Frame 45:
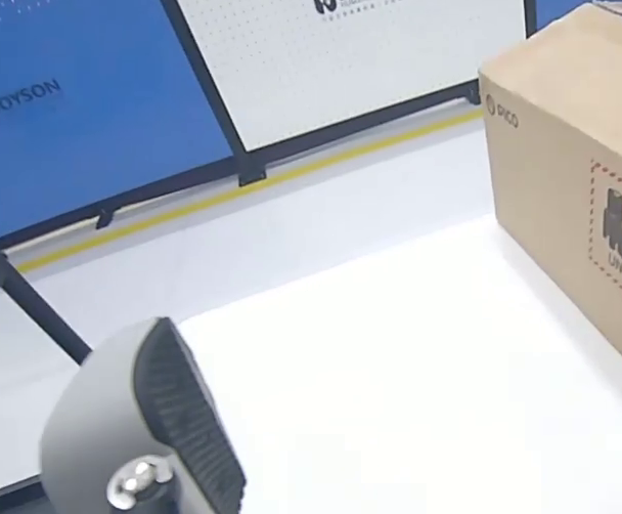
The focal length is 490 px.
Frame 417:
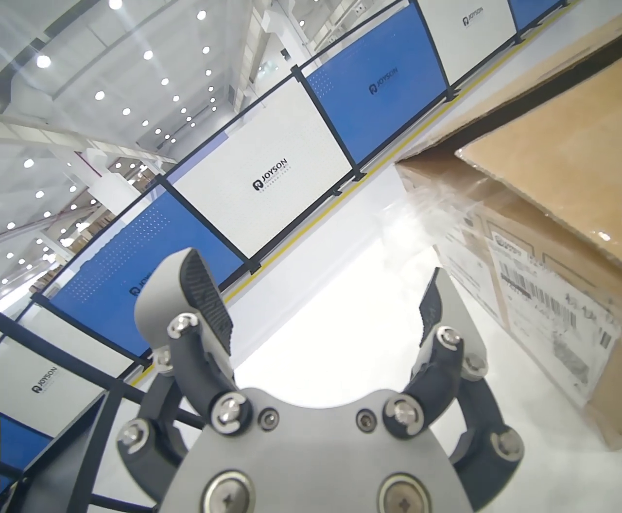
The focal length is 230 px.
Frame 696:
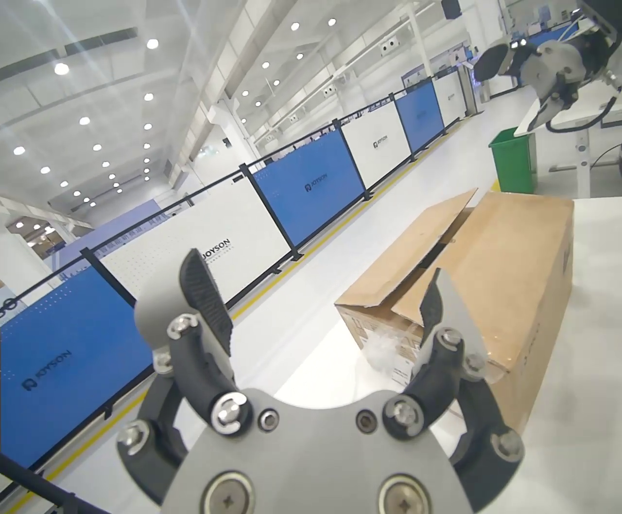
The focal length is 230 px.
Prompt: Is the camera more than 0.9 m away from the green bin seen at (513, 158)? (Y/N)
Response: Y.

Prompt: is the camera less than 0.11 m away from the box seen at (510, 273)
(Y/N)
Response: N.

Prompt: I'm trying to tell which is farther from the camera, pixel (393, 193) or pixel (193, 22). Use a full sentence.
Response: Of pixel (393, 193) and pixel (193, 22), the one with the larger depth is pixel (193, 22).

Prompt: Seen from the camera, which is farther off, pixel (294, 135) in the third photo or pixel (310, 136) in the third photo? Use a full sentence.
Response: Between pixel (294, 135) in the third photo and pixel (310, 136) in the third photo, the more distant from the lens is pixel (294, 135) in the third photo.

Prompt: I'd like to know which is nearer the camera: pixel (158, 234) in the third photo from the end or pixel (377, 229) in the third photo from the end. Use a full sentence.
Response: Of pixel (158, 234) in the third photo from the end and pixel (377, 229) in the third photo from the end, the one in front from the camera's view is pixel (377, 229) in the third photo from the end.

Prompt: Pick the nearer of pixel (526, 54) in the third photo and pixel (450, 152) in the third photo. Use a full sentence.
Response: In the depth comparison of pixel (526, 54) in the third photo and pixel (450, 152) in the third photo, the closer one is pixel (526, 54) in the third photo.

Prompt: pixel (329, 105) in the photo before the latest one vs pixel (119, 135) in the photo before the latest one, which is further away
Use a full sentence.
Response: Given pixel (329, 105) in the photo before the latest one and pixel (119, 135) in the photo before the latest one, the farther one from the lens is pixel (119, 135) in the photo before the latest one.

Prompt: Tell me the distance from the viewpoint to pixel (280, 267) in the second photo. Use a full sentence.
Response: The estimated depth of pixel (280, 267) in the second photo from the camera is 2.10 m.

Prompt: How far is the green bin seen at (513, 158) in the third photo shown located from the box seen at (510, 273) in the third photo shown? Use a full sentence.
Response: Taking depth into account, the green bin seen at (513, 158) in the third photo shown and the box seen at (510, 273) in the third photo shown are 1.89 m apart.

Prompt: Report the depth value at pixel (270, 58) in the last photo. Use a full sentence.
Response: Along the camera's viewing axis, pixel (270, 58) in the last photo is 8.17 m out.

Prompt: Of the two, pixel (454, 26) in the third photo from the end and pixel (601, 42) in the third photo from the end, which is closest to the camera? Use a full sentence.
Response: Between pixel (454, 26) in the third photo from the end and pixel (601, 42) in the third photo from the end, the lens is nearest to pixel (601, 42) in the third photo from the end.

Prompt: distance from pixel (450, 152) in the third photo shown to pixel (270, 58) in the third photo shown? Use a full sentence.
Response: The direct distance between pixel (450, 152) in the third photo shown and pixel (270, 58) in the third photo shown works out to 8.34 m.

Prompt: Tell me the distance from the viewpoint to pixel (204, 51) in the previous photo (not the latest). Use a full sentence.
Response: Seen from the camera, pixel (204, 51) in the previous photo (not the latest) lies at a depth of 5.75 m.

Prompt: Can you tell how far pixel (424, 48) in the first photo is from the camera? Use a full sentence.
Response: The range from the camera to pixel (424, 48) in the first photo is 2.36 m.

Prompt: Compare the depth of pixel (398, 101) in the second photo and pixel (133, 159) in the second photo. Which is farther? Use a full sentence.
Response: Of pixel (398, 101) in the second photo and pixel (133, 159) in the second photo, the one sitting further away is pixel (133, 159) in the second photo.

